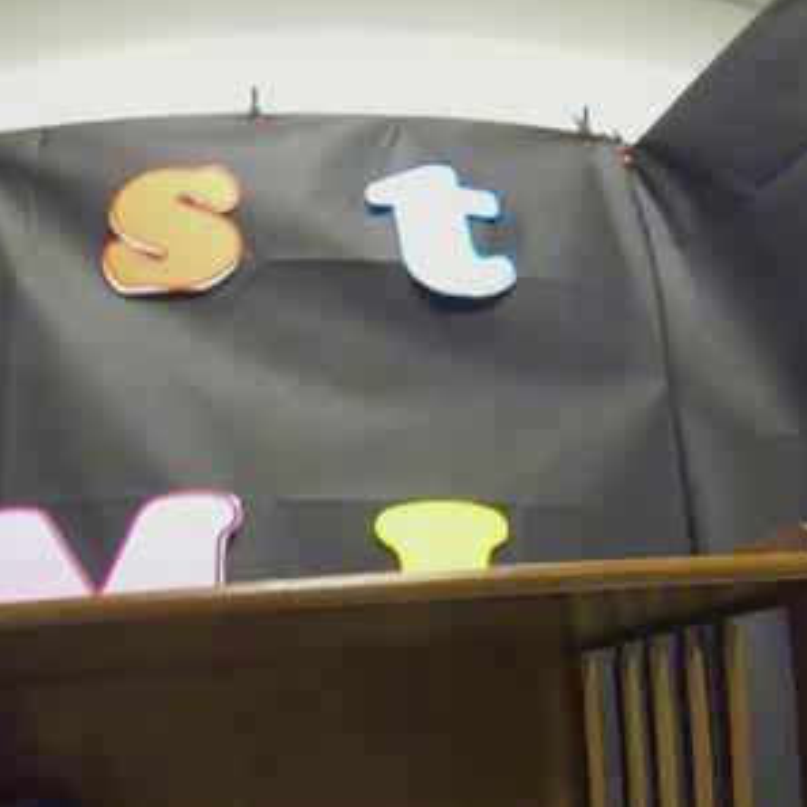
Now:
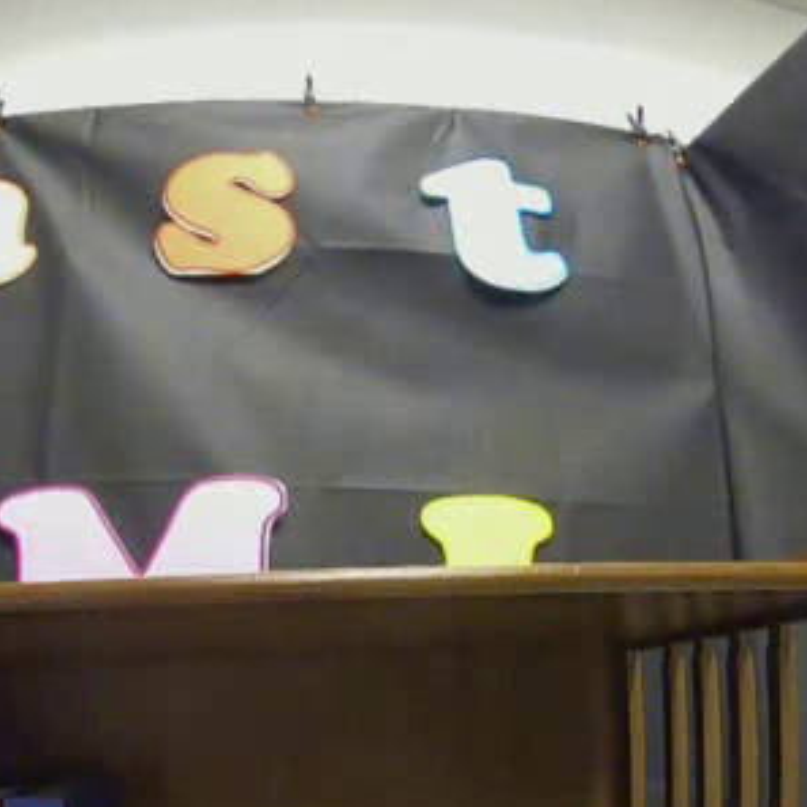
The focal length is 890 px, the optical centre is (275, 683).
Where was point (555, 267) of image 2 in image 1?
[503, 271]
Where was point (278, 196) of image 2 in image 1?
[224, 210]
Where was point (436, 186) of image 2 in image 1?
[382, 194]
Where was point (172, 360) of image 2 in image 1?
[124, 377]
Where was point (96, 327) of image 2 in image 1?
[47, 347]
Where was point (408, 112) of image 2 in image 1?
[354, 121]
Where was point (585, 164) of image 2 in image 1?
[532, 167]
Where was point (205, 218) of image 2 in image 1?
[152, 235]
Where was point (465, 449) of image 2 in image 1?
[419, 456]
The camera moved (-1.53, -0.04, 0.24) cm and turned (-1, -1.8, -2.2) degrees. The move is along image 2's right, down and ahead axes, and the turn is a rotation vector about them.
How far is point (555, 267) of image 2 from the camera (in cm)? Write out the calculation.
Match in image 1: (503, 271)
Lens distortion: too large to triangulate
Depth by eye ≈ 121.0 cm
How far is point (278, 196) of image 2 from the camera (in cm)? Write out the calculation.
Match in image 1: (224, 210)
Lens distortion: too large to triangulate
Depth by eye ≈ 119.2 cm
